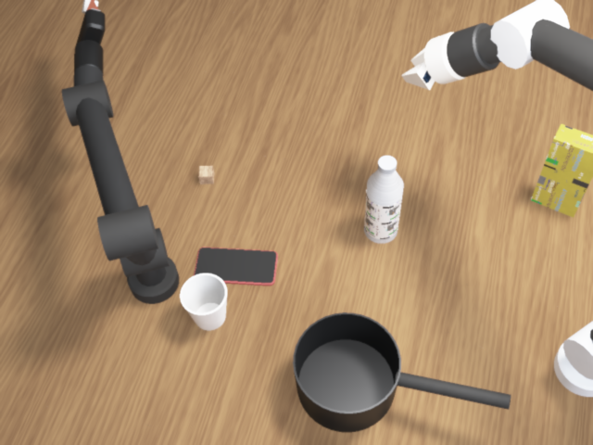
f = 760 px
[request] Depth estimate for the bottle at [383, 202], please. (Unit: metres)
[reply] 1.31 metres
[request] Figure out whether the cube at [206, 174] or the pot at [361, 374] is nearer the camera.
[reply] the pot
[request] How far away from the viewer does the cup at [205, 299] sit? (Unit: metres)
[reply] 1.35 metres
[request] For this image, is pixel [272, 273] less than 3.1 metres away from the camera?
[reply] yes
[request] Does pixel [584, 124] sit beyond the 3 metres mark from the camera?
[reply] no
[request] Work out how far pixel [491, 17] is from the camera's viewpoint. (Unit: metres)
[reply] 1.75 metres
